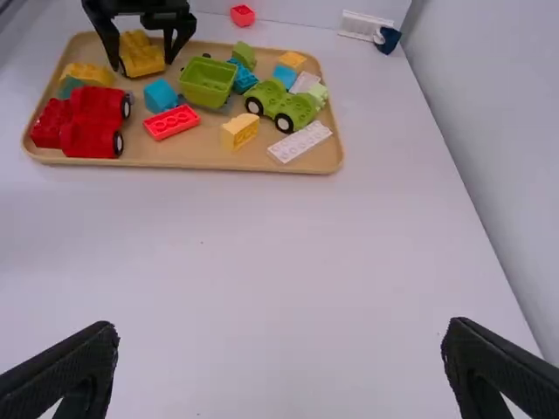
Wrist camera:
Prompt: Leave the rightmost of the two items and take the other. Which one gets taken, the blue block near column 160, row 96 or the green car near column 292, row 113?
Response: the blue block

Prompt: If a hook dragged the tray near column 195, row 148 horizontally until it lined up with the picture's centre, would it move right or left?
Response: right

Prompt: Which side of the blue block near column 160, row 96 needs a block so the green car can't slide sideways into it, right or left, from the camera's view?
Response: right

